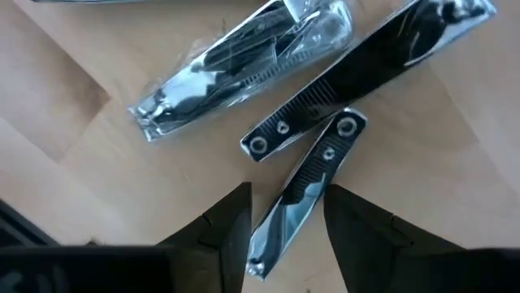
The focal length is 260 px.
**Question:** Left or right: which way must the jaws travel to line up with the wrapped clipper at (240, 69)?
**Answer:** left

**Question:** What distance separates the shiny metal clipper at (305, 191) from the camera? Answer in inches.
**Answer:** 3.9in

**Question:** How much should the claw move across and up or down to aim at the shiny metal clipper at (305, 191)? Answer in inches.
**Answer:** 0.2in to the right, then 0.2in up

**Question:** Vertically, in the gripper's view, how far is the wrapped clipper at (240, 69) from the jaws' center line? Answer in inches.
**Answer:** 2.0in up

